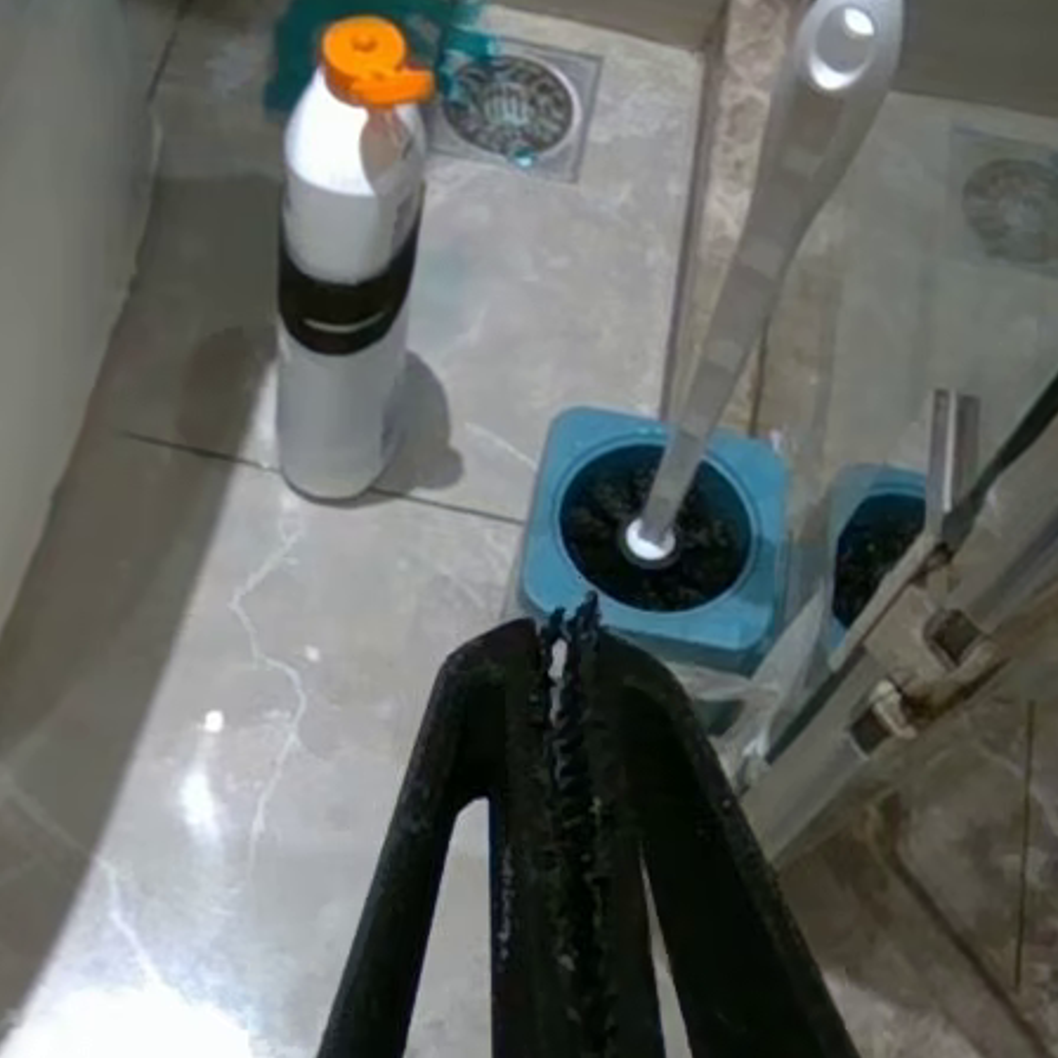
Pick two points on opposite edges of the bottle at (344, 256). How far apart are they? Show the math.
Actual size ≈ 5.8 cm
Endpoints: (282, 250), (414, 264)
Apparent size = √((414 - 282)² + (264 - 250)²) = 133 px
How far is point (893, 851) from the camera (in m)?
0.716
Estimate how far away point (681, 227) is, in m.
0.888
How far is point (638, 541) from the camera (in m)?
0.615
